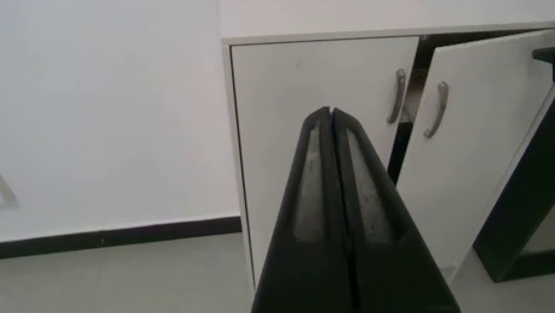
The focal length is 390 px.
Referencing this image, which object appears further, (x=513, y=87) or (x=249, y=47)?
(x=513, y=87)

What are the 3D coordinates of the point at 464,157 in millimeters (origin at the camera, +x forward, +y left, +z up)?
(761, -373, -1)

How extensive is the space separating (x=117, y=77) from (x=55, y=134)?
235 mm

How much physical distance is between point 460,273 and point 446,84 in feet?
2.824

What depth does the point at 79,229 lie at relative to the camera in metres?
1.245

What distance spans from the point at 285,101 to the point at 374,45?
156 mm

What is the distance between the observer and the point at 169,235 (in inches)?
51.38

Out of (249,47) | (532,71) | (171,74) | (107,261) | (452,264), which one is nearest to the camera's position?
(249,47)

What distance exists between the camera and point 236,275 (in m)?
1.243

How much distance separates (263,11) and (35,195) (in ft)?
2.973

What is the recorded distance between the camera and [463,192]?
2.780ft

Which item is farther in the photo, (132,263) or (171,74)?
(132,263)

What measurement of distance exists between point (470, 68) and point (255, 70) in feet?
1.140

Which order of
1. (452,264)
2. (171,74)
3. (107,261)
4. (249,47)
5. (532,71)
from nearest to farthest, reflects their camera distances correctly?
1. (249,47)
2. (532,71)
3. (171,74)
4. (452,264)
5. (107,261)

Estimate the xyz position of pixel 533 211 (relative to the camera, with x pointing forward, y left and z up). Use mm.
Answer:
(981, -665, -142)

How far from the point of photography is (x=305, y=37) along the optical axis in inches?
20.85

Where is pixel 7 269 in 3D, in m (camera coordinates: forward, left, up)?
(1.265, 0.829, -0.344)

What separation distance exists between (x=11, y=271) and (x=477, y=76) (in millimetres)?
1396

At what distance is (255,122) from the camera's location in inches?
24.23

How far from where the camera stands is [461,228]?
0.955m

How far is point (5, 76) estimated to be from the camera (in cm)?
86.4

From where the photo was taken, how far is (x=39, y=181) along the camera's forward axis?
108.6cm
